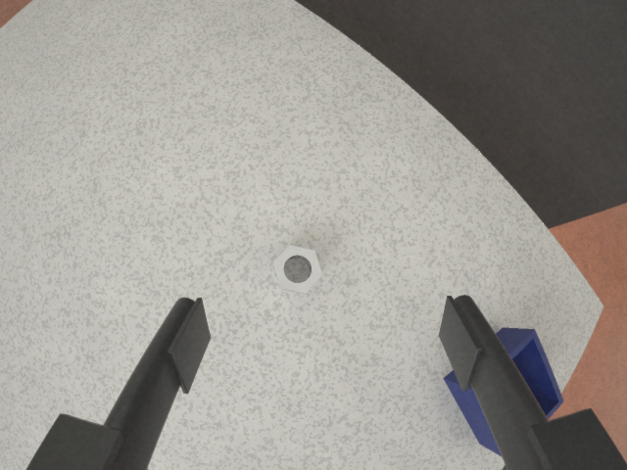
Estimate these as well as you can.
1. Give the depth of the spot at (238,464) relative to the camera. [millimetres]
266 mm
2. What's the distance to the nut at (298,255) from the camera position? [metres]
0.293 m
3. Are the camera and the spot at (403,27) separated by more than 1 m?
no
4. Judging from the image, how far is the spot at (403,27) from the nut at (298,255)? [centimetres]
55.7 cm
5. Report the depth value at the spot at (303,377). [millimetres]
292 mm
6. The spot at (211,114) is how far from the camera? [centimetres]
33.2 cm
